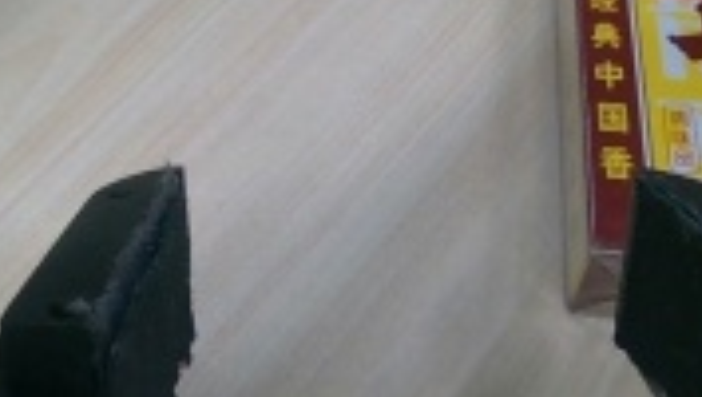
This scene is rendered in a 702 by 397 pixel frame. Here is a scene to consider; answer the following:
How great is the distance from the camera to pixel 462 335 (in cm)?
16.9

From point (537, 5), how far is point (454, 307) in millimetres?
87

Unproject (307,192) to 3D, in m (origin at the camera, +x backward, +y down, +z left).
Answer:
(-0.187, -0.001, 0.010)

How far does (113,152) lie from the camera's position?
194 millimetres

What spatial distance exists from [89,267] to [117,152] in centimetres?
12.1

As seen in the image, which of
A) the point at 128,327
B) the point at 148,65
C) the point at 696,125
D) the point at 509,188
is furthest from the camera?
the point at 148,65

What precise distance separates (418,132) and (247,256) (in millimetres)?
48

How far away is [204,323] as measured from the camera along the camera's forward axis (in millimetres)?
171

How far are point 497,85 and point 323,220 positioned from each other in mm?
55

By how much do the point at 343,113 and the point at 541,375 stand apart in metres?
0.074

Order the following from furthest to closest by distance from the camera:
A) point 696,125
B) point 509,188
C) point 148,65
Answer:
point 148,65 → point 509,188 → point 696,125

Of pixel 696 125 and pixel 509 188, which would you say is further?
pixel 509 188

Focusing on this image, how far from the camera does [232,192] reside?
0.616ft

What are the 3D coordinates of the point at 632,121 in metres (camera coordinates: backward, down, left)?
(-0.166, -0.015, -0.054)

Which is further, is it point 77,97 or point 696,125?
point 77,97

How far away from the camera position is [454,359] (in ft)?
0.545

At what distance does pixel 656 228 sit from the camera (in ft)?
0.310

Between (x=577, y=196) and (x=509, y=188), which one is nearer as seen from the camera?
(x=577, y=196)

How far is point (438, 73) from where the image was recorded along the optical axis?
205 mm

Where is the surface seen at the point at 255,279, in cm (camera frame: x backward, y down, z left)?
(-17.6, 1.7, 2.0)

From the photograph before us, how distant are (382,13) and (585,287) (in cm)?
9.1

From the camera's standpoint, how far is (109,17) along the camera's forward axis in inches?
8.57

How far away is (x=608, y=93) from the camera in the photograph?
17.0cm
